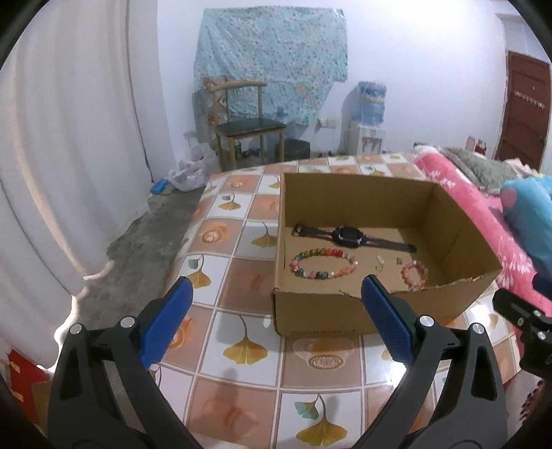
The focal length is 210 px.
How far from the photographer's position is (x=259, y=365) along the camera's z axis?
0.207 meters

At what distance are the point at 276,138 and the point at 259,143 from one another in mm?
204

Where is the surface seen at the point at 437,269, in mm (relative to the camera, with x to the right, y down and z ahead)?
(286, 89, 290)

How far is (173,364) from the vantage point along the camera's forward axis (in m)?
0.196

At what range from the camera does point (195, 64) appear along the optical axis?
1.439 m

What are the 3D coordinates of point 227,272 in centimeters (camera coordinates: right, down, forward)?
(-7.8, 8.3, 31.9)

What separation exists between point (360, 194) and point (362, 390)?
301mm

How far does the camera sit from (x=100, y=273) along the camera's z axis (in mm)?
878

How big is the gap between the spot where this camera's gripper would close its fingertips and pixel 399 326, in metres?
0.082

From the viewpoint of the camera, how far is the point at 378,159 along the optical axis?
25.10 inches

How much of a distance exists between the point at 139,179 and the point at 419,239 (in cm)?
170.4

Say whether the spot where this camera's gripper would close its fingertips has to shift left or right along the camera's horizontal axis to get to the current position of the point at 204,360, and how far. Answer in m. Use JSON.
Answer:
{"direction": "left", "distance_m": 0.090}

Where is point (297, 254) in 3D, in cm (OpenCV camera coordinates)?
(3.3, 5.6, 33.4)

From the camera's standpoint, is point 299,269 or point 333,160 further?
point 333,160

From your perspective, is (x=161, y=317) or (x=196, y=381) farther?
(x=196, y=381)

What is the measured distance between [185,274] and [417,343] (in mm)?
334

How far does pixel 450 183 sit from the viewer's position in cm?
48.2

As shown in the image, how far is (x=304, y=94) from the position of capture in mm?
1622

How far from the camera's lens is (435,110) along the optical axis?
4.813ft

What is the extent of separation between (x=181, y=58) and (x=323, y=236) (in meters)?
1.800

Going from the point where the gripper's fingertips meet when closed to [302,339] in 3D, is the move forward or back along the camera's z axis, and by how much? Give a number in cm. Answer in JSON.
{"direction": "forward", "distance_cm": 10.2}

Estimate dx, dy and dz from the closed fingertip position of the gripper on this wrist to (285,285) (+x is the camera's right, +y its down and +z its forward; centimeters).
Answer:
(1.2, 6.1, 16.6)

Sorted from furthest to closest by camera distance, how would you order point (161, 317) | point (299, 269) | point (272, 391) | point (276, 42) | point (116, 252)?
point (276, 42), point (116, 252), point (299, 269), point (272, 391), point (161, 317)

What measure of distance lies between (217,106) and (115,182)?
1009mm

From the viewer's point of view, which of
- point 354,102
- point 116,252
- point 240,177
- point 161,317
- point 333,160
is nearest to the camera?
point 161,317

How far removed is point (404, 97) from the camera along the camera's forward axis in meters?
1.477

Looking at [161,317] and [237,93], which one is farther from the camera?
[237,93]
